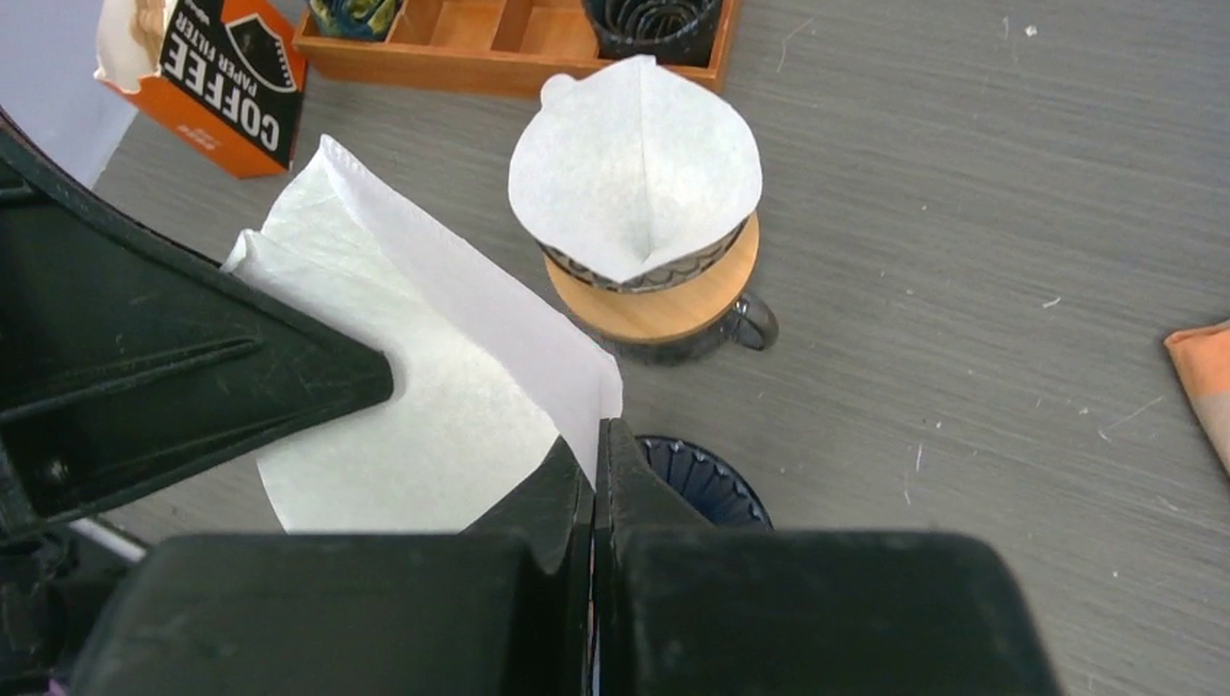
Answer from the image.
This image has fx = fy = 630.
To grasp the white paper coffee filter at 634,167, the gripper must open about 0.106 m.
Between the wooden lid at 647,318 and the white paper coffee filter at 634,167, the distance is 0.086 m.
The depth at the white paper coffee filter at 634,167 is 0.283 m.
The depth at the wooden lid is 0.338 m.
